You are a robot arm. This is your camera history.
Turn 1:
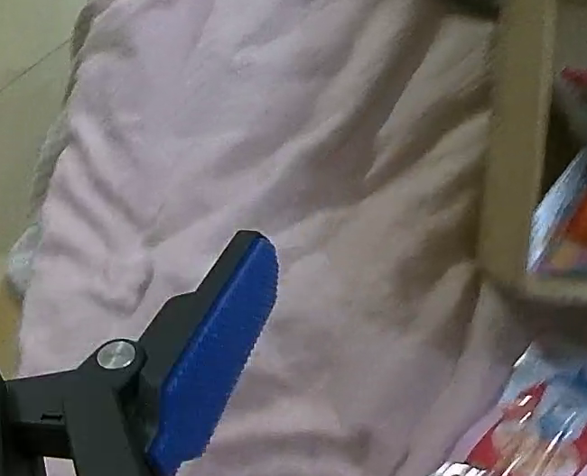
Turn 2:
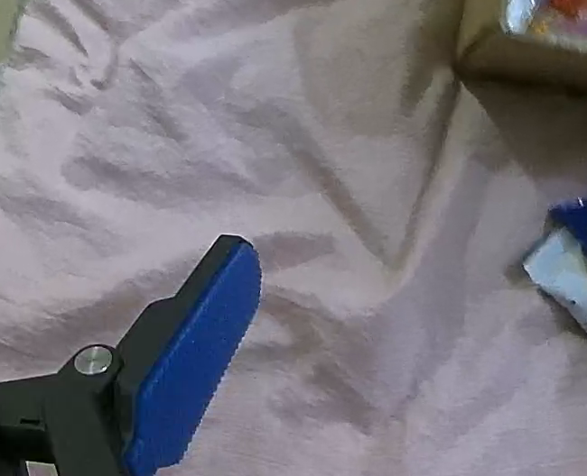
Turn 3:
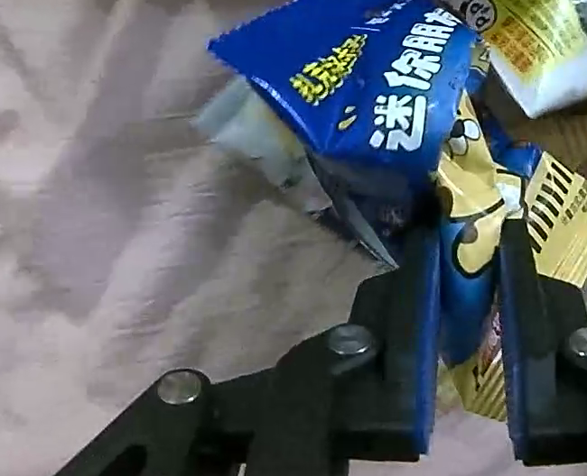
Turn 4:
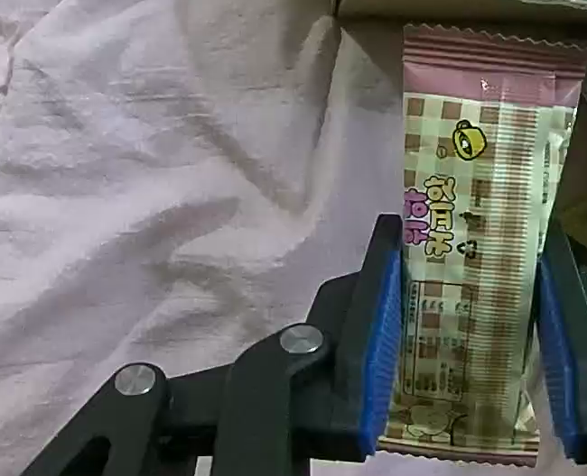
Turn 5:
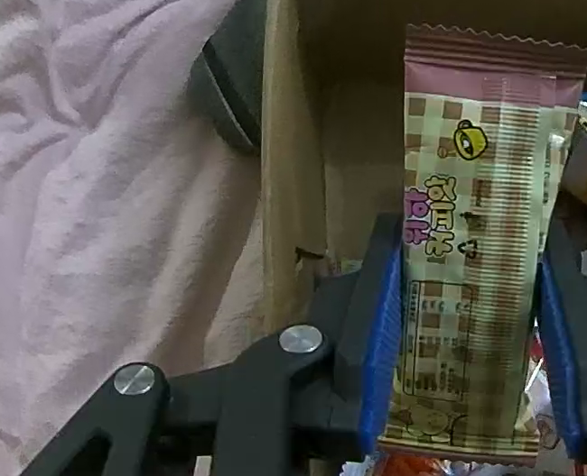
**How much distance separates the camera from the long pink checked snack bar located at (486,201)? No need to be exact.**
From the look of it, the long pink checked snack bar located at (486,201) is 10 cm from the camera.

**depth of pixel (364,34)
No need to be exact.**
The distance from the camera to pixel (364,34) is 19 cm.

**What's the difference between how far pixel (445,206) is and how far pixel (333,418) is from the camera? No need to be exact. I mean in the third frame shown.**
Depth-wise, pixel (445,206) exceeds pixel (333,418) by 4 cm.

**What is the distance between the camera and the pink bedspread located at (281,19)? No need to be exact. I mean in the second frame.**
Looking through the camera, the pink bedspread located at (281,19) is about 22 cm away.

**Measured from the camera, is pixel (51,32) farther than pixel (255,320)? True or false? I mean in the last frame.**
true

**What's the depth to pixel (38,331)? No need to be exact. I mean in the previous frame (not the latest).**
Along the camera's viewing axis, pixel (38,331) is 21 cm out.

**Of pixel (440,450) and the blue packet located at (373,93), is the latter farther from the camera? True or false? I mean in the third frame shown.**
false

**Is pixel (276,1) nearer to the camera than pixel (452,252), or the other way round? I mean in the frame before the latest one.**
Looking at pixel (452,252) and pixel (276,1), the camera sits closer to pixel (452,252).

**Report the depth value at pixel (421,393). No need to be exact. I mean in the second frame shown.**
The depth at pixel (421,393) is 19 cm.

